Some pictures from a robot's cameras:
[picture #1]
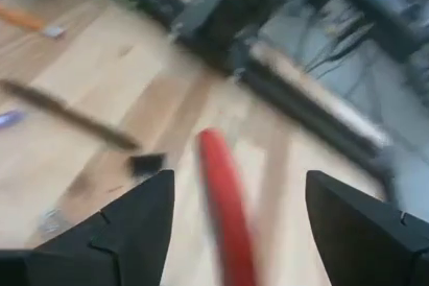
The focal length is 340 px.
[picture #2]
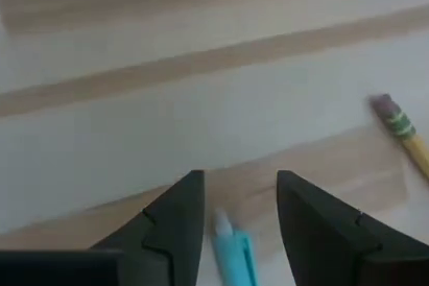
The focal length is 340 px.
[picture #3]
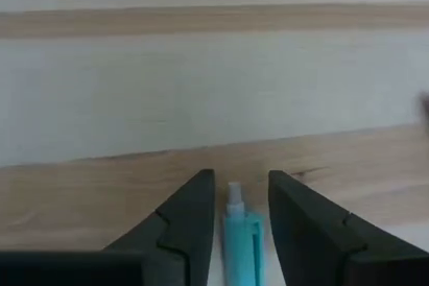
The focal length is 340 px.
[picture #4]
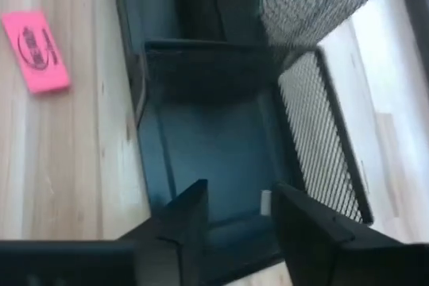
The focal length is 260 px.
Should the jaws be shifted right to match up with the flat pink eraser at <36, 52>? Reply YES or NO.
NO
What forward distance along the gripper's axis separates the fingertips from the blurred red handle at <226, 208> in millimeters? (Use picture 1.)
8
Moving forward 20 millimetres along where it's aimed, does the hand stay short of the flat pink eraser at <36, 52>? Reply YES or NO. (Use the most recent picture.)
YES
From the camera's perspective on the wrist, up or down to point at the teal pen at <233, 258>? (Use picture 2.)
down
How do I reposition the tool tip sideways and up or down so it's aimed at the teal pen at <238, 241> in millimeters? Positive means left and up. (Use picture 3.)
1, -16
